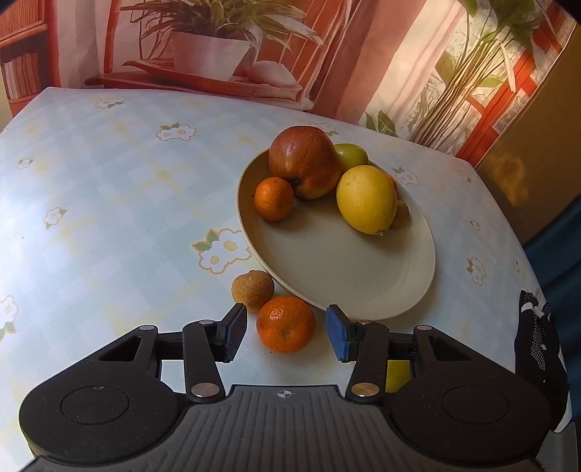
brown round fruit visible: true
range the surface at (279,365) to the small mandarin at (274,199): 0.124 m
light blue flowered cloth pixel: (109,203)
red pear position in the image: (305,163)
